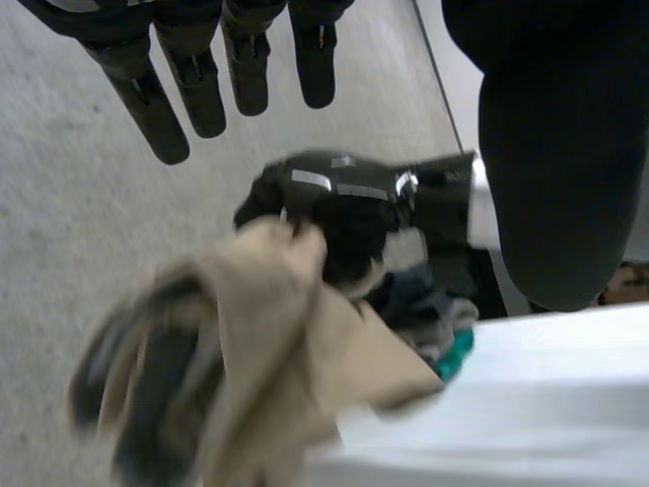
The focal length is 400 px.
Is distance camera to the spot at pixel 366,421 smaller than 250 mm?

No

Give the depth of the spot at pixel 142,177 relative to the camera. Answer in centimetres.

Depth: 72.9 cm.

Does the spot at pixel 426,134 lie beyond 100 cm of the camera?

Yes

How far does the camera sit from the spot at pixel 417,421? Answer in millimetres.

That's 499 mm.

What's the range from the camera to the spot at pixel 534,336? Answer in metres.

The depth is 0.606 m.

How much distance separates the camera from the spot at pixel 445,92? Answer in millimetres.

2551 mm, roughly.

